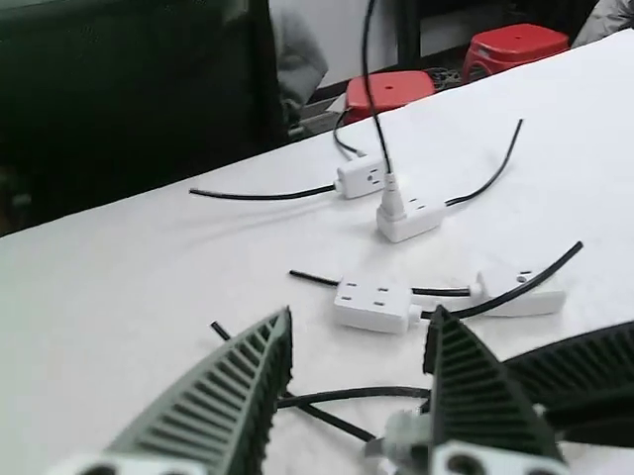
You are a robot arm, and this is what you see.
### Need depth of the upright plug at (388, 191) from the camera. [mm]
340

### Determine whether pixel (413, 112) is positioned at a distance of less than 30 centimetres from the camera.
Nope

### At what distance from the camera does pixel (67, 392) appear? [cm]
28.9

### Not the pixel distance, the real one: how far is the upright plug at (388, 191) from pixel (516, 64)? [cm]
139.4

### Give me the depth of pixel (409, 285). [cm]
31.7

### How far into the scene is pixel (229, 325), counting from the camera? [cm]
31.3

